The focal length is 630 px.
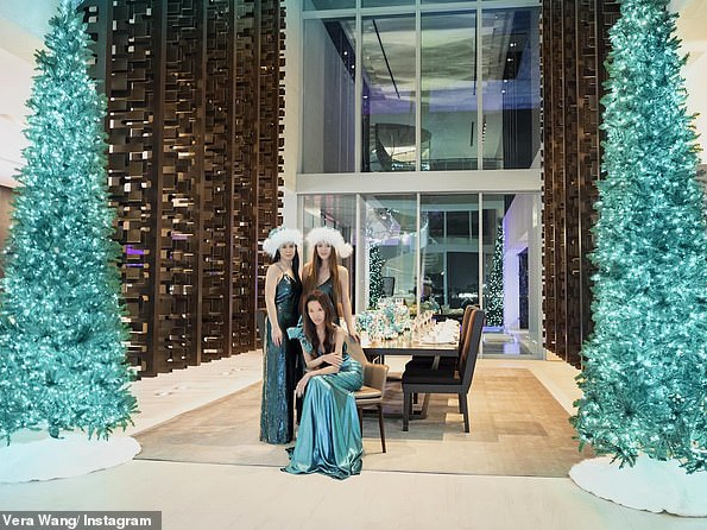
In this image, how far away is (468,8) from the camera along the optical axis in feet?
36.2

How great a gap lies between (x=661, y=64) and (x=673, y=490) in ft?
7.13

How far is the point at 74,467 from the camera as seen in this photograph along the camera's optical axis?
3.53 metres

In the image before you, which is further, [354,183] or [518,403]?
[354,183]

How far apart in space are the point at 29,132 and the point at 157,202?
104 inches

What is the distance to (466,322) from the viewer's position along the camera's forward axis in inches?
229

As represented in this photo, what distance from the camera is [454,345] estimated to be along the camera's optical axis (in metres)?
4.94

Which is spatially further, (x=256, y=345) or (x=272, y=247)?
(x=256, y=345)

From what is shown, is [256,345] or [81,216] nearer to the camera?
[81,216]

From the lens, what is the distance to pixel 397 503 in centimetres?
308

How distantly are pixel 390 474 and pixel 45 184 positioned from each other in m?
2.65

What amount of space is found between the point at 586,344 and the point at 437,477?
1121 mm

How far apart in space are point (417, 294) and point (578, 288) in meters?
3.67

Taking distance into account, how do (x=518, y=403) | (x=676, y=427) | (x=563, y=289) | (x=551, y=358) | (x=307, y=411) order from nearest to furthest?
(x=676, y=427), (x=307, y=411), (x=518, y=403), (x=563, y=289), (x=551, y=358)

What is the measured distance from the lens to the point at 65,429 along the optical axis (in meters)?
3.66

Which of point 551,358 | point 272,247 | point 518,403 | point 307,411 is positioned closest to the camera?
point 307,411

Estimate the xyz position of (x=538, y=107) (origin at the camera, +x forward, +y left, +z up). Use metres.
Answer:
(10.64, -3.16, 2.68)

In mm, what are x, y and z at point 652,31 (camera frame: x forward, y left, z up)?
(3344, -1606, 1252)

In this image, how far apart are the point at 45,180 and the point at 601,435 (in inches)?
137

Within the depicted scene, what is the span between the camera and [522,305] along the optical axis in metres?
10.5

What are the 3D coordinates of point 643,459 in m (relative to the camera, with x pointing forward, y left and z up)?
(3.22, -1.50, -1.00)

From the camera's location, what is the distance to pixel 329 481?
343 cm

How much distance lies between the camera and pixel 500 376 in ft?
26.6
